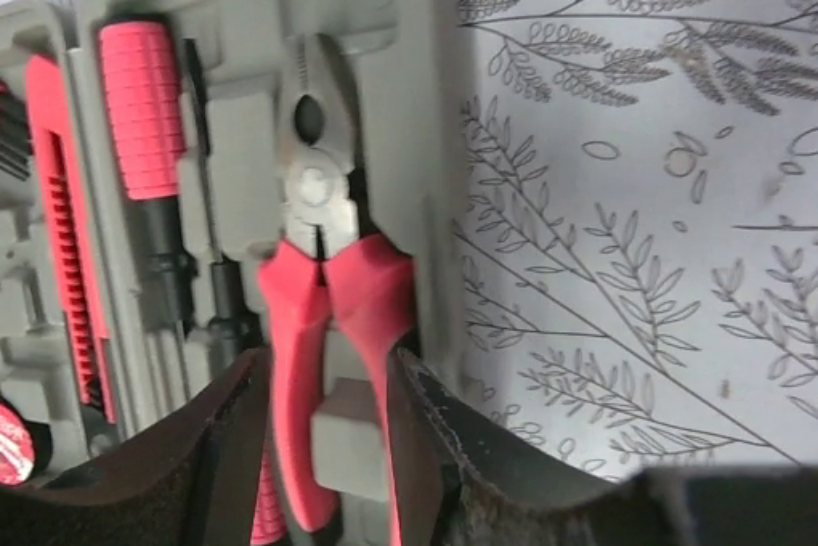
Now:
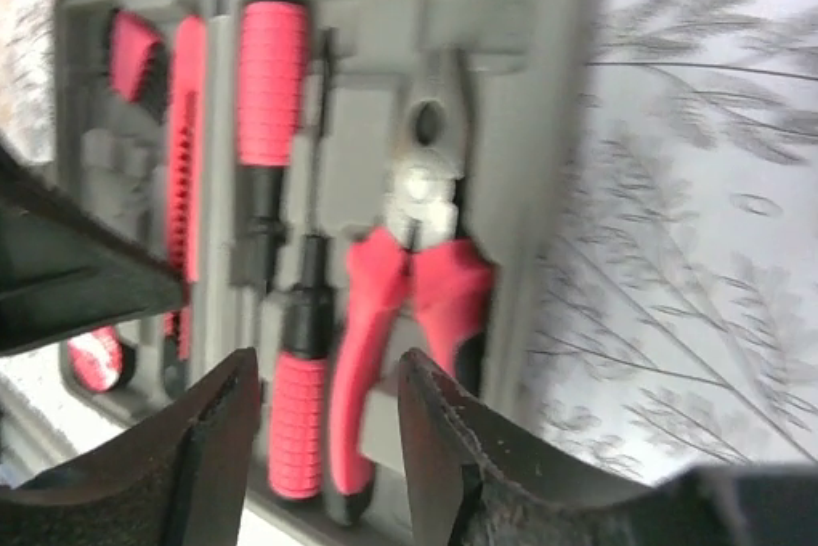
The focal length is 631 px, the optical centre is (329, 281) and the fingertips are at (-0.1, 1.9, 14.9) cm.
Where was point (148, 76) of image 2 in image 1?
out of view
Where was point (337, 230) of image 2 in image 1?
[242, 252]
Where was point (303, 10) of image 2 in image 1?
[161, 26]
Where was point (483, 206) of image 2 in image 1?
[382, 196]
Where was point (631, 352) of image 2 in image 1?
[514, 318]
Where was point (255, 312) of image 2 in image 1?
[179, 355]
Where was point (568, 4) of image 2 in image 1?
out of view
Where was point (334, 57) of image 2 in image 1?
[201, 69]
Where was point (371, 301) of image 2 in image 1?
[292, 320]
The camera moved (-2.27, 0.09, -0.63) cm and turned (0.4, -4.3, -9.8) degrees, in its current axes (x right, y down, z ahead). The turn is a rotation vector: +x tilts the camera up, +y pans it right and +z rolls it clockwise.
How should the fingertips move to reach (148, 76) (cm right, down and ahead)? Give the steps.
In image 1: out of view, so can't triangulate
Depth by eye ≈ 27.3 cm
Right of the camera = (x - centre x) × depth / focal length = (148 - 329) × 27.3 / 631 = -7.8 cm
Down from the camera = (y - centre y) × depth / focal length = (76 - 281) × 27.3 / 631 = -8.9 cm
From the fingertips = (right, down, depth) - fingertips = (-7.8, -8.9, 27.3) - (-0.1, 1.9, 14.9) = (-7.7, -10.8, 12.4) cm
Between the fingers? no
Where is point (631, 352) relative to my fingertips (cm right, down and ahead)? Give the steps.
In image 1: (514, 318)
Lens distortion: small
Without the rotation = (514, 318) rotated by (-0.4, 4.3, 9.8) degrees = (557, 359)
Disparity in x = 557 - 631 = -74 px
Pixels from centre = 557 - 329 = 228 px
Depth = (focal length × move right - pixels from centre × move ahead) / disparity = (631 × (-2.27) - 228 × (-0.63)) / (-74) = (-1432.37 - (-143.64)) / (-74) = -1288.73 / (-74) = 17.4 cm
Right of the camera = (x - centre x) × depth / focal length = (631 - 329) × 17.4 / 631 = 8.3 cm
Down from the camera = (y - centre y) × depth / focal length = (352 - 281) × 17.4 / 631 = 2.0 cm
From the fingertips = (right, down, depth) - fingertips = (8.3, 2.0, 17.4) - (-0.1, 1.9, 14.9) = (8.4, 0.1, 2.5) cm
Between the fingers? no
